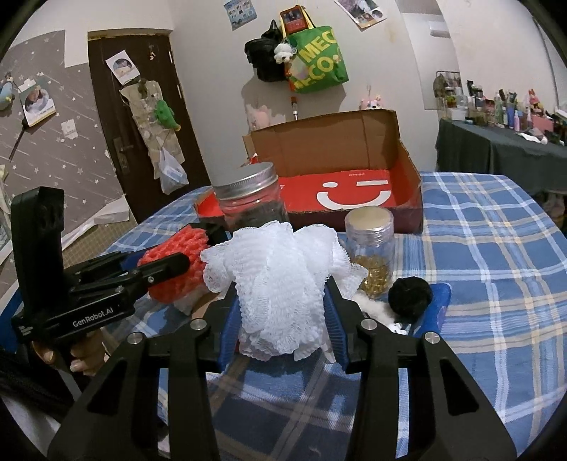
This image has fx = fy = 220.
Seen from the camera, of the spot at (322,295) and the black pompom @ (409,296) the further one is the black pompom @ (409,296).
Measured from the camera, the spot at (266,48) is 91.9 cm away.
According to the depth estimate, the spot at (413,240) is 23.2 cm from the camera.
